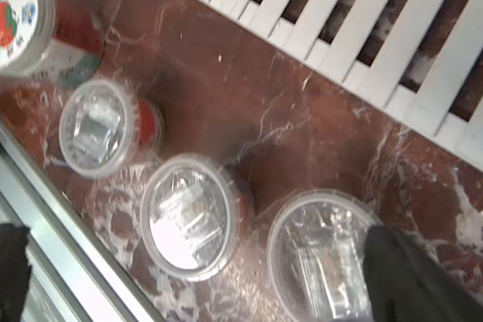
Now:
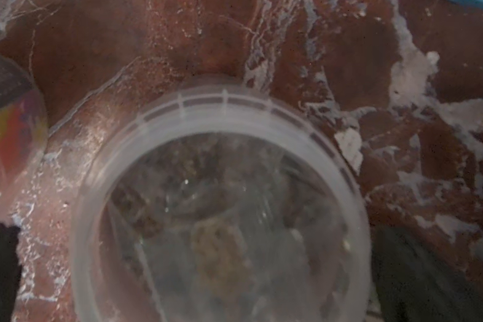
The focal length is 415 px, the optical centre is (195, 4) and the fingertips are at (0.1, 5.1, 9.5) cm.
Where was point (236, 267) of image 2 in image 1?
[337, 271]
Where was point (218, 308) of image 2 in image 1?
[329, 292]
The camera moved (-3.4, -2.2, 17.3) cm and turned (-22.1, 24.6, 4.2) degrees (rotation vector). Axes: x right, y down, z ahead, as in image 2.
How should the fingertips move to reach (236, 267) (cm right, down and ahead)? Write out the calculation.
In image 1: (337, 271)
Lens distortion: small, but non-square pixels can throw off triangulation
Depth ≈ 9.7 cm
Right of the camera ≈ 1.0 cm
Down from the camera ≈ 5.7 cm
Offset = (right, down, depth) - fingertips = (1.0, 5.7, 9.7) - (0.1, 5.1, 9.5) = (0.9, 0.6, 0.2) cm
Between the fingers? yes
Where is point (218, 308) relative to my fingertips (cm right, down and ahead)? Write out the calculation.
In image 1: (329, 292)
Lens distortion: small
Corrected for the turn = (329, 292) rotated by (22.1, -24.6, -4.2) degrees = (150, 87)
Shift in y = 87 - 308 = -221 px
Pixels from centre = 87 - 4 = 83 px
Depth = (focal length · move down - pixels from centre · move ahead) / shift = (415 · (-2.2) - 83 · 17.3) / (-221) = (-913 - 1435.9) / (-221) = -2348.9 / (-221) = 10.6 cm
Right of the camera ≈ 0.6 cm
Down from the camera ≈ 7.2 cm
Offset = (right, down, depth) - fingertips = (0.6, 7.2, 10.6) - (0.1, 5.1, 9.5) = (0.5, 2.1, 1.1) cm
Between the fingers? no
